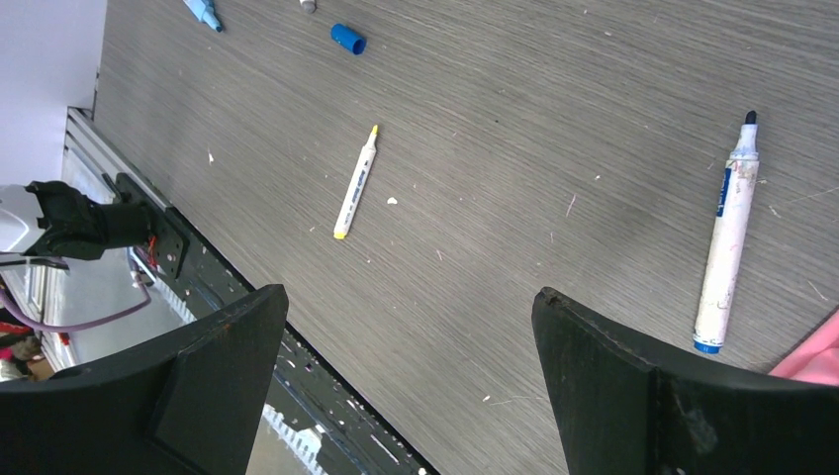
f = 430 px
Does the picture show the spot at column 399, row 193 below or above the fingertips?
The spot at column 399, row 193 appears above the fingertips in the picture.
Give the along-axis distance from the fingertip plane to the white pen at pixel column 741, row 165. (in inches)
Approximately 3.9in.
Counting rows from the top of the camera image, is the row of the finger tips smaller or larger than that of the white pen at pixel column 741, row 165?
The row number is larger for the finger tips.
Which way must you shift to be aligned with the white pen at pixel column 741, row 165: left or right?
For the white pen at pixel column 741, row 165, it's right.
